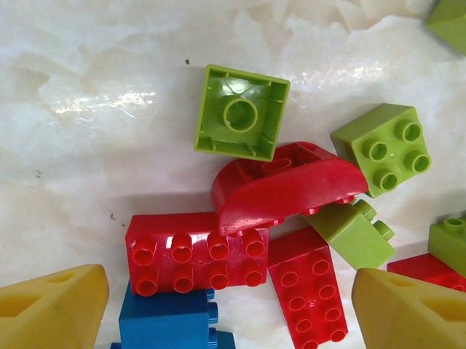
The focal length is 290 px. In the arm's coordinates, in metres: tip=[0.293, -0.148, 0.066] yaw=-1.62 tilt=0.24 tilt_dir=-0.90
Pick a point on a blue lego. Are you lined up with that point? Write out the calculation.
Blue lego: pixel (172, 320)
Spot straight below the gripper: (217, 234)
Gap right in the image ≈ -0.021 m
Gap up in the image ≈ -0.035 m
Image right, in the arm's axes = (cos(yaw), sin(yaw)) = (cos(-1.62), sin(-1.62)) = (-0.049, -0.999)
Image up, in the arm's axes = (-sin(yaw), cos(yaw)) = (0.999, -0.049)
Move = gap right × image right + gap up × image up = -0.021 × (-0.049, -0.999) + (-0.035) × (0.999, -0.049) = (-0.034, 0.023) m
Goal = tip + move = (0.293, -0.148) + (-0.034, 0.023) = (0.259, -0.125) m
Length of the move = √((-0.034)² + 0.023²) = 0.041 m
Lined up (within 0.02 m)? 0.041 ≥ 0.02, so no
